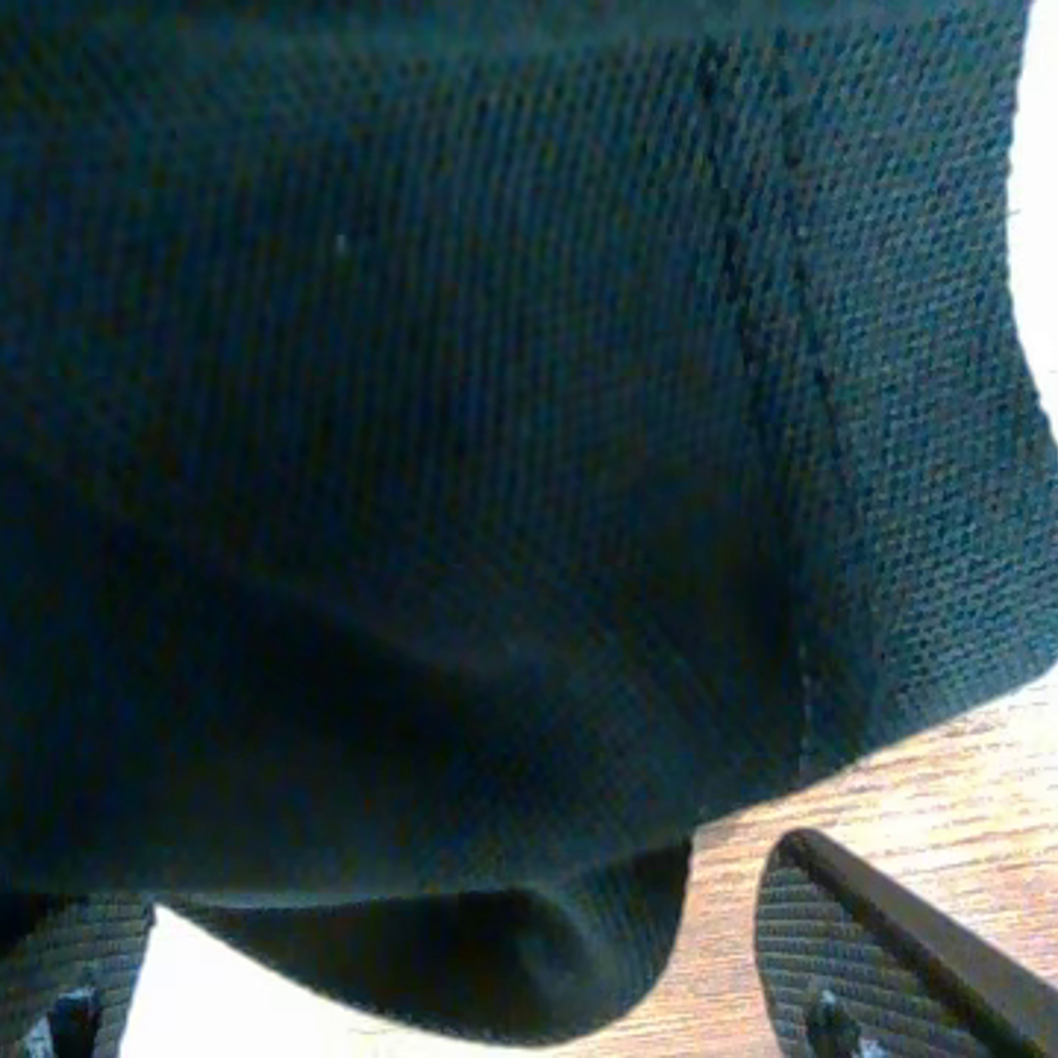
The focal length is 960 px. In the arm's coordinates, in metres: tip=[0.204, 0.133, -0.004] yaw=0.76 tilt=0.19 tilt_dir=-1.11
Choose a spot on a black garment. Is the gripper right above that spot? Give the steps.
Black garment: pixel (292, 465)
Where the gripper would land: (447, 875)
Gap right in the image ~ -0.012 m
Gap up in the image ~ 0.047 m
Image right, in the arm's axes = (cos(yaw), sin(yaw)) = (cos(0.76), sin(0.76)) = (0.725, 0.689)
Image up, in the arm's axes = (-sin(yaw), cos(yaw)) = (-0.689, 0.725)
Move = gap right * image right + gap up * image up = -0.012 * (0.725, 0.689) + 0.047 * (-0.689, 0.725) = (-0.041, 0.026) m
New position = tip + move = (0.204, 0.133) + (-0.041, 0.026) = (0.163, 0.159) m
Length of the move = sqrt((-0.041)**2 + 0.026**2) = 0.049 m
Lined up (within 0.02 m)? 0.049 >= 0.02, so no
